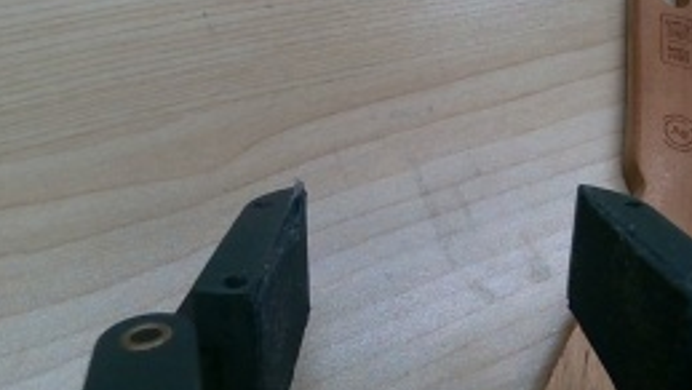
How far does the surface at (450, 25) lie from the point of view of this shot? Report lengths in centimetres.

18 centimetres.

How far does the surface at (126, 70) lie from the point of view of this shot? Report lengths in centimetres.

17 centimetres.

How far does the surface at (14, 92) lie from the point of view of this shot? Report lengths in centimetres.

16 centimetres.

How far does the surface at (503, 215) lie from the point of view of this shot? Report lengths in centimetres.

15 centimetres.

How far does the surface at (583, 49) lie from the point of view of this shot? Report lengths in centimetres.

18 centimetres.

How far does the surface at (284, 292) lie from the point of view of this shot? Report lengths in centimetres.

9 centimetres.

